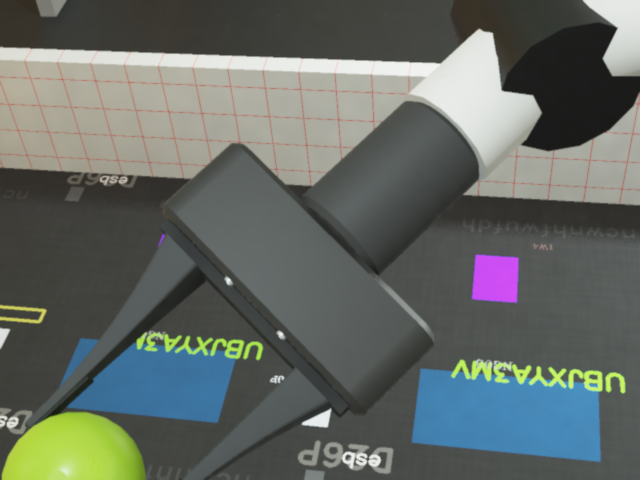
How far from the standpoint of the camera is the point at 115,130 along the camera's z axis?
39.84 inches

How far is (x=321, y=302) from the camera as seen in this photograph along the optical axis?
1.434 ft

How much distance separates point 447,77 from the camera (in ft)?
1.505

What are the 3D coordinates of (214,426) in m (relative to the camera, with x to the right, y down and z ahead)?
(-0.087, 0.153, 0.820)

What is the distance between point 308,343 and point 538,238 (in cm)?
55.6

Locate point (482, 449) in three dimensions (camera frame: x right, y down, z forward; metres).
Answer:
(0.128, 0.165, 0.786)

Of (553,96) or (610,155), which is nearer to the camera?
(553,96)

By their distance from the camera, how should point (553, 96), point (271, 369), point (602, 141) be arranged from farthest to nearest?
point (602, 141), point (271, 369), point (553, 96)

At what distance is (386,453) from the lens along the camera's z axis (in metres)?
0.790

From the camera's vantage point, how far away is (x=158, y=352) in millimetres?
880

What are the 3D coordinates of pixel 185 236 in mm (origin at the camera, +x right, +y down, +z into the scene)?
(-61, -2, 455)

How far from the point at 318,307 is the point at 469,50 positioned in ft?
0.460

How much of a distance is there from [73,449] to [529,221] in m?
0.638

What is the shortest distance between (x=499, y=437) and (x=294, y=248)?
1.347 ft

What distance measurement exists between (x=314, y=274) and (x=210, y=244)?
1.91 inches

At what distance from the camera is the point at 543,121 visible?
0.470 meters

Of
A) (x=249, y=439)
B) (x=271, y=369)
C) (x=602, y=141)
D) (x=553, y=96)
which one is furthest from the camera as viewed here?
(x=602, y=141)

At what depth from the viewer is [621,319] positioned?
868mm

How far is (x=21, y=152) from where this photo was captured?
41.62 inches

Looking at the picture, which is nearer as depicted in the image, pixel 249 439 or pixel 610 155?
pixel 249 439

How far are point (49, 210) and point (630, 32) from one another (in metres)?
0.719

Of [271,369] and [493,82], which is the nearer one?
[493,82]

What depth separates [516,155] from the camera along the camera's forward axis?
94.8 centimetres
